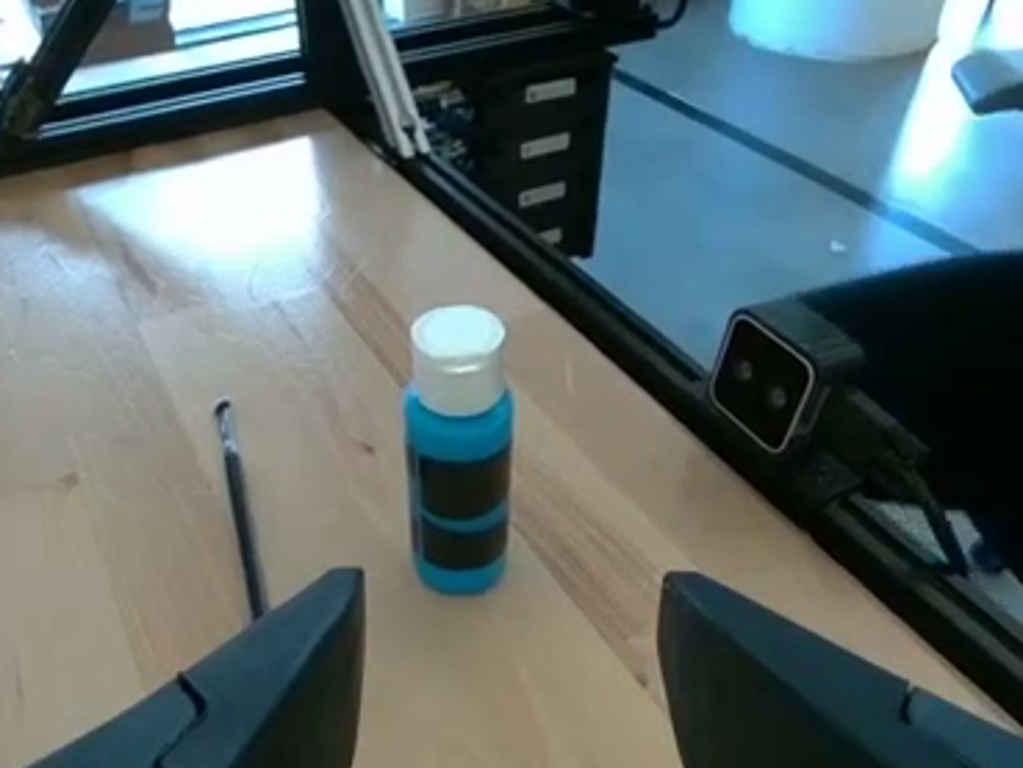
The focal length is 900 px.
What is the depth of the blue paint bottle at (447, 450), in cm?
27.1
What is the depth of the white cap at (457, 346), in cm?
26.7
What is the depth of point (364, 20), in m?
0.57
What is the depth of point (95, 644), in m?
0.30
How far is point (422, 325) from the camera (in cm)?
26.1
